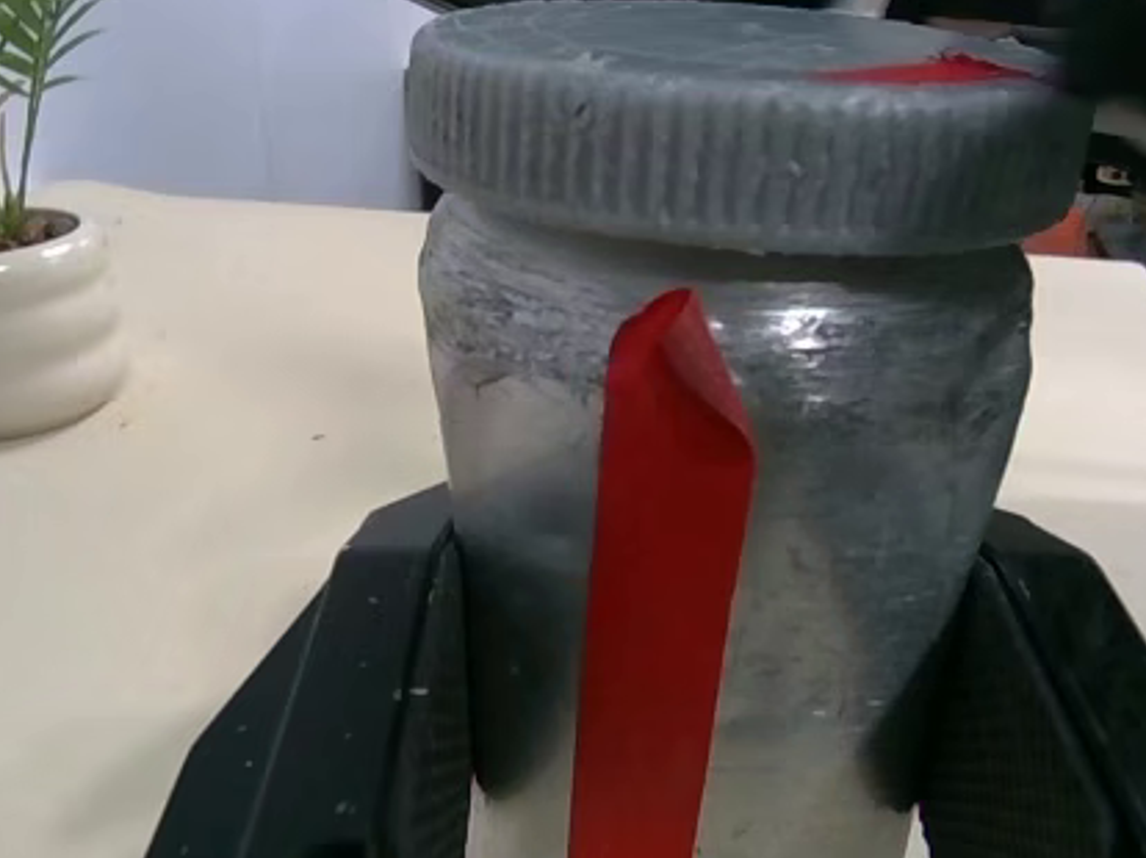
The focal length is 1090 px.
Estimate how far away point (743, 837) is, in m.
0.077
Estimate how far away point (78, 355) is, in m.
0.469
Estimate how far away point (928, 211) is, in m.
0.061
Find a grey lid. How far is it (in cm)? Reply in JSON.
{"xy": [629, 120], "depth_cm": 6.0}
